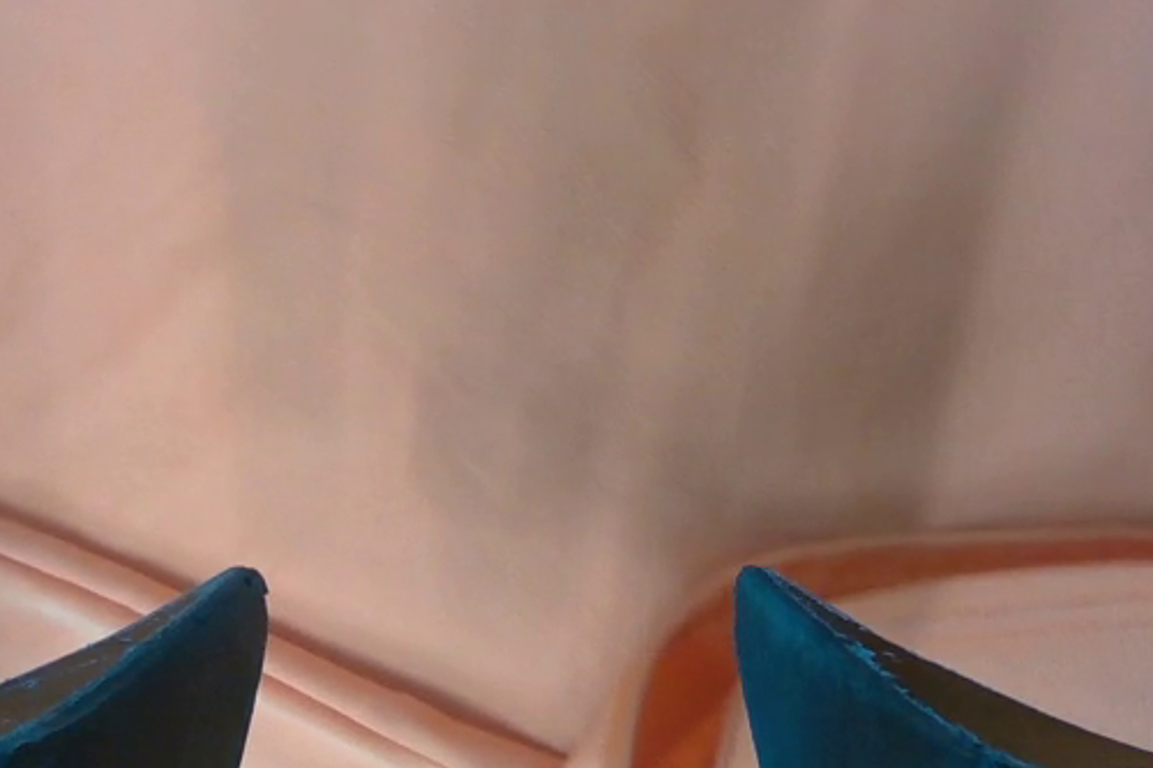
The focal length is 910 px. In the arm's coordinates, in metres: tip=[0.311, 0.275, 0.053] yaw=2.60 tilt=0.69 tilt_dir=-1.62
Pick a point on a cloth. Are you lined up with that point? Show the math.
Cloth: pixel (471, 270)
Going straight down, the gripper lands at: (567, 516)
Gap right in the image ≈ -0.019 m
Gap up in the image ≈ 0.048 m
Image right, in the arm's axes = (cos(yaw), sin(yaw)) = (cos(2.60), sin(2.60)) = (-0.857, 0.516)
Image up, in the arm's axes = (-sin(yaw), cos(yaw)) = (-0.516, -0.857)
Move = gap right × image right + gap up × image up = -0.019 × (-0.857, 0.516) + 0.048 × (-0.516, -0.857) = (-0.008, -0.051) m
Target = tip + move = (0.311, 0.275) + (-0.008, -0.051) = (0.303, 0.224) m
Distance to move = √((-0.008)² + (-0.051)²) = 0.052 m
Lined up (within 0.02 m)? 0.052 ≥ 0.02, so no
